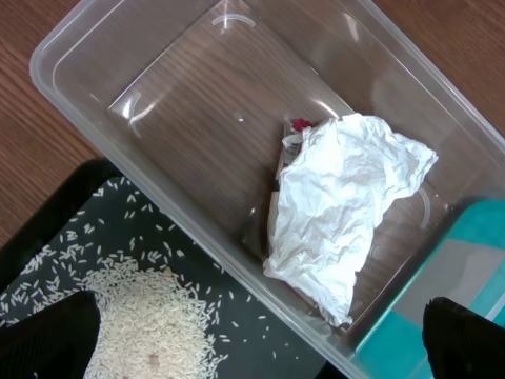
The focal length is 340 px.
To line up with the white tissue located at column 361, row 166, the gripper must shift right.
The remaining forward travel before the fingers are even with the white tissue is 18.6 cm.
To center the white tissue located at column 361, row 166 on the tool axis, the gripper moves 8.0 cm right and 3.2 cm down.
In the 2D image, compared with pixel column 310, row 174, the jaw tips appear lower.
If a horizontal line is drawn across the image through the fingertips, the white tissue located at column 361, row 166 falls above it.
